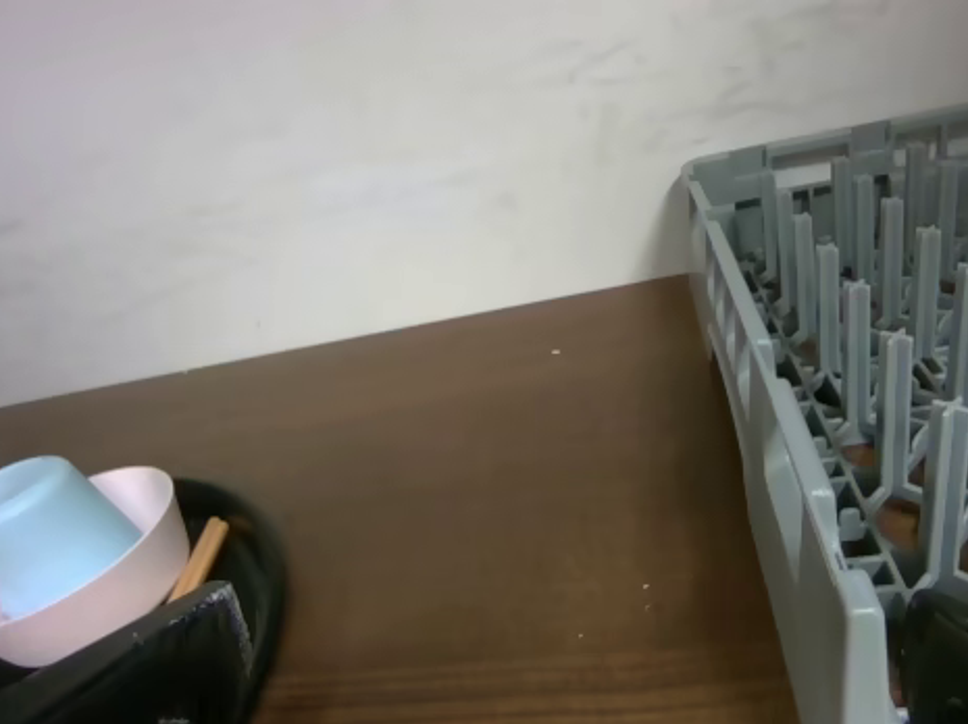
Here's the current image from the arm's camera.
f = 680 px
**Of right or left, which half of the picture lacks the cup?**
right

**Is the cup closer to the right or left edge of the photo?**
left

**Would the part of the bowl @ (34, 637) be in the half of this photo touching the neighbouring image if the neighbour went on the right?**
no

